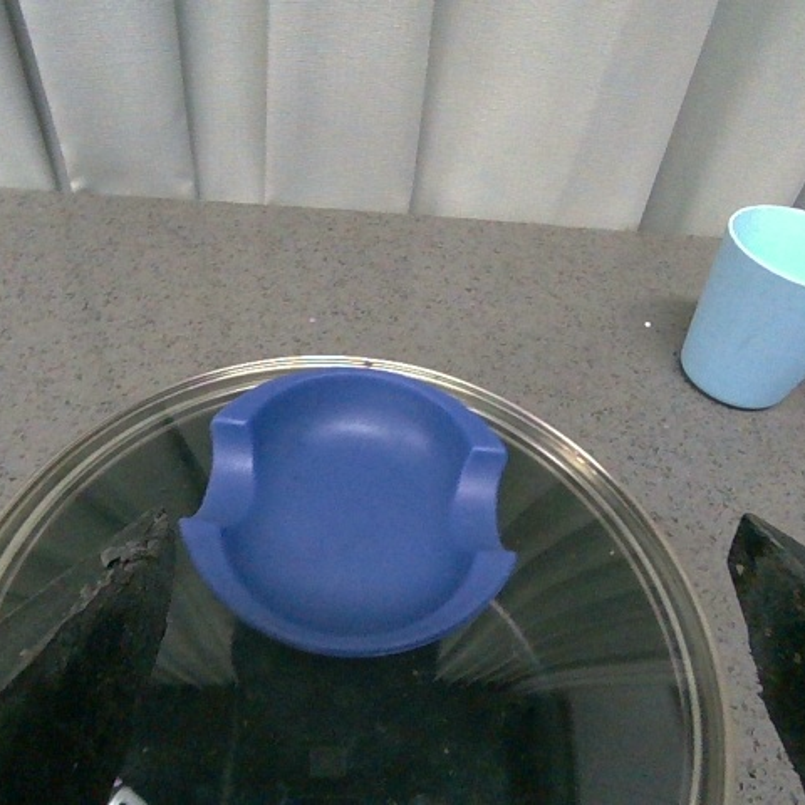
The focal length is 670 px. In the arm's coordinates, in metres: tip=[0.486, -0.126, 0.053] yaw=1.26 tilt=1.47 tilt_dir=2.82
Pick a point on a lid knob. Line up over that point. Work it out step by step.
Lid knob: pixel (346, 514)
Spot straight below the gripper: (442, 586)
Gap right in the picture ≈ -0.017 m
Gap up in the picture ≈ 0.016 m
Picture right, in the arm's axes = (cos(yaw), sin(yaw)) = (cos(1.26), sin(1.26)) = (0.306, 0.952)
Picture up, in the arm's axes = (-sin(yaw), cos(yaw)) = (-0.952, 0.306)
Move = gap right × picture right + gap up × picture up = -0.017 × (0.306, 0.952) + 0.016 × (-0.952, 0.306) = (-0.020, -0.011) m
New position = tip + move = (0.486, -0.126) + (-0.020, -0.011) = (0.466, -0.137) m
Distance to move = √((-0.020)² + (-0.011)²) = 0.023 m
Lined up before the move (within 0.02 m)? 0.023 ≥ 0.02, so no
